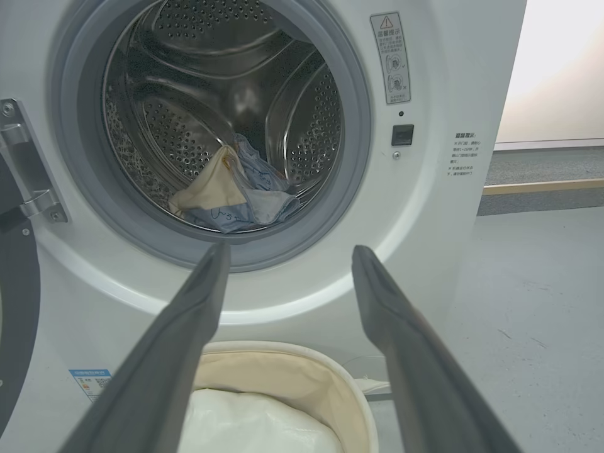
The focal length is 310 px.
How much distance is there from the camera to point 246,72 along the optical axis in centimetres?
56.8

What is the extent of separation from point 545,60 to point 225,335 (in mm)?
1571

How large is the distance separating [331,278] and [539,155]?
1.389m

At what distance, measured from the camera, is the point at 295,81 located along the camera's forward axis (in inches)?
21.79

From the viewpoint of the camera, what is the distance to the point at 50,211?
0.348 metres

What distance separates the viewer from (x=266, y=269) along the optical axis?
1.357 ft

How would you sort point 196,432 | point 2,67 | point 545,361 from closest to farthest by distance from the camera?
point 2,67 → point 196,432 → point 545,361

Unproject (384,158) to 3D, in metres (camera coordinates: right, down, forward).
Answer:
(0.089, -0.073, 0.334)

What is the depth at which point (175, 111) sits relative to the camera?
24.08 inches

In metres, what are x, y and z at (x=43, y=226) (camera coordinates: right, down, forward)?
(-0.310, 0.000, 0.357)

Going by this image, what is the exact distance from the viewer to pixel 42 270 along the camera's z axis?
376 mm

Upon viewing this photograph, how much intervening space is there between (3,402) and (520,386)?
30.35 inches

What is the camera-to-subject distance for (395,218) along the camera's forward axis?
370 millimetres

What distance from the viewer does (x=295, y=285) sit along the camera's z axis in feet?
1.393

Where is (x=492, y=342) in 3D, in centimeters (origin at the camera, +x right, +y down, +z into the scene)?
(41.1, 25.1, 66.4)

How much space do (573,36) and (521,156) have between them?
0.498 m

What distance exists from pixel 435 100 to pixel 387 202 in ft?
0.391

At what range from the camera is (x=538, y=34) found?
45.45 inches

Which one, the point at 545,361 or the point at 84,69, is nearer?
the point at 84,69

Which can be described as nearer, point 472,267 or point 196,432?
point 196,432

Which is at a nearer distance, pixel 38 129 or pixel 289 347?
pixel 38 129

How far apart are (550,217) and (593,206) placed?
23.4 centimetres

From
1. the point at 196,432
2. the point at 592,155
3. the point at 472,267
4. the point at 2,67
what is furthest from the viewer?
the point at 592,155
